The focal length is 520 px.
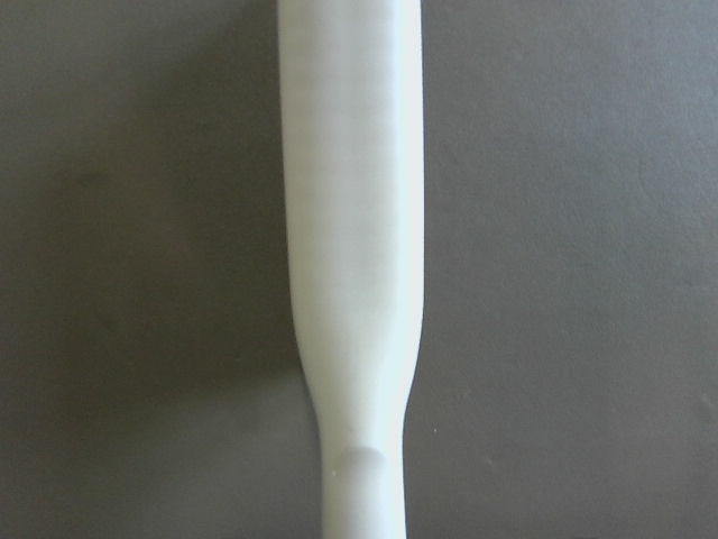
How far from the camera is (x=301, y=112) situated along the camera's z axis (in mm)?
146

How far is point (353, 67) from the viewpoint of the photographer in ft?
0.471

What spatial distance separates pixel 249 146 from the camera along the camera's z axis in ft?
0.665

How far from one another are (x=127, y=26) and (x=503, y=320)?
0.611 ft

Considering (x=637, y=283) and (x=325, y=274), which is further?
(x=637, y=283)

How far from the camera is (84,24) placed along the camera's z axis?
7.82 inches

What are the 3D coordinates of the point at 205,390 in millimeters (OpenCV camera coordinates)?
(-63, 50, 210)

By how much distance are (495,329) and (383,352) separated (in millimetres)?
81

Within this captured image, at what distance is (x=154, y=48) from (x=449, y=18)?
0.374 feet

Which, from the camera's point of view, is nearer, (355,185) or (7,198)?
(355,185)

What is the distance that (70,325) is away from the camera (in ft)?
0.682

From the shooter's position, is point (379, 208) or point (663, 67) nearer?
point (379, 208)

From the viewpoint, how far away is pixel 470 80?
201 millimetres

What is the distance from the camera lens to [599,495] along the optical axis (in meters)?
0.214

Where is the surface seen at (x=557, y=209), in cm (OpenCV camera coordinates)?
(7.8, -2.3, 20.5)

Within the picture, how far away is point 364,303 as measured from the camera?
0.144 metres

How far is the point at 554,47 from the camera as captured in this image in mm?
200

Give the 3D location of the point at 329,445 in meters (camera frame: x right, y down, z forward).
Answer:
(-0.009, 0.049, 0.143)

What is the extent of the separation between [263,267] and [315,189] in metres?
0.069

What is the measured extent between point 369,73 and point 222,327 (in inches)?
4.57

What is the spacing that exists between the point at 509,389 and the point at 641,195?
0.304ft
